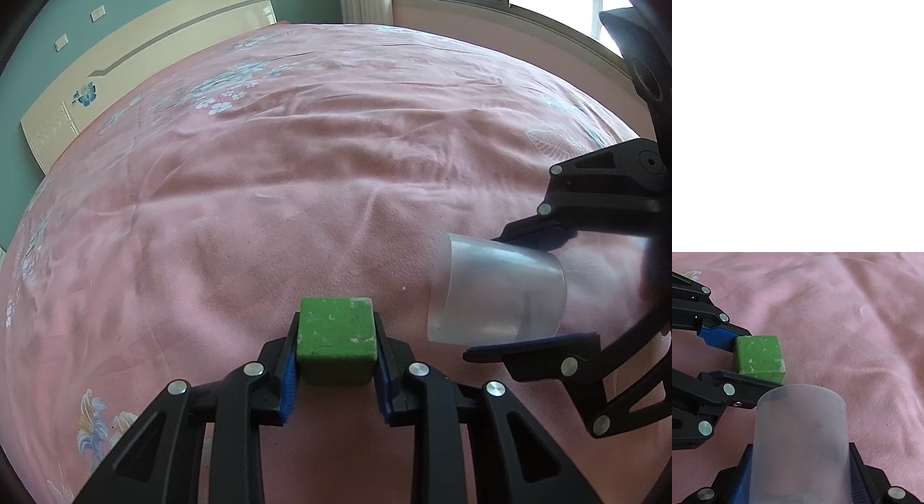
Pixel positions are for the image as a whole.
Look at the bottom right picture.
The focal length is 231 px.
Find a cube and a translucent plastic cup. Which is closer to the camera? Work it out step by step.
Cube: pixel (759, 358), depth ≈ 13.8 cm
Translucent plastic cup: pixel (801, 453), depth ≈ 9.1 cm
Depths: 9.1 < 13.8
Answer: translucent plastic cup
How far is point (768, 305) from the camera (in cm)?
19.8
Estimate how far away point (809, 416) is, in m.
0.100
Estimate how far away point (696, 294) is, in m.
0.135
